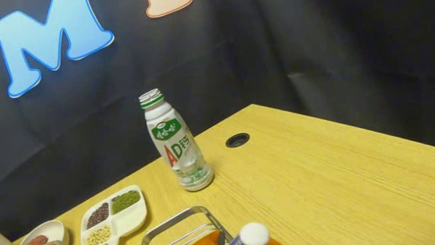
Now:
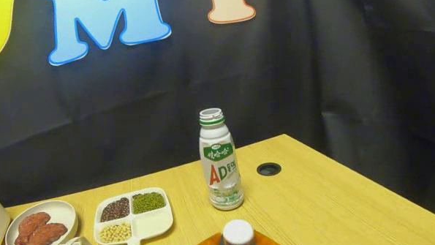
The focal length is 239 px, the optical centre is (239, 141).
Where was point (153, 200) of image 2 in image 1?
[130, 197]
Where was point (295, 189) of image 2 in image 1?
[265, 152]
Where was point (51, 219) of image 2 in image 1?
[49, 240]
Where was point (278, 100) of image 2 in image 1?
[240, 76]
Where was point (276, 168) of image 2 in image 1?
[246, 138]
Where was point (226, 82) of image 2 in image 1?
[181, 70]
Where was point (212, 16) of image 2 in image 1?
[150, 12]
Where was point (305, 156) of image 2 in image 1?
[274, 119]
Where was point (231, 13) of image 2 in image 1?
[168, 4]
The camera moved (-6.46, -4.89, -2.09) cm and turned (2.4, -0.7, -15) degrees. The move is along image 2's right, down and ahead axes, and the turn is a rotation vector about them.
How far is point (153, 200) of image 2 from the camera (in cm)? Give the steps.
Same point in image 1: (130, 197)
Lens distortion: too large to triangulate
Depth ≈ 43.4 cm
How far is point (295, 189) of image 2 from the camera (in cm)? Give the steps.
Same point in image 1: (265, 152)
Lens distortion: too large to triangulate
Depth ≈ 43.8 cm
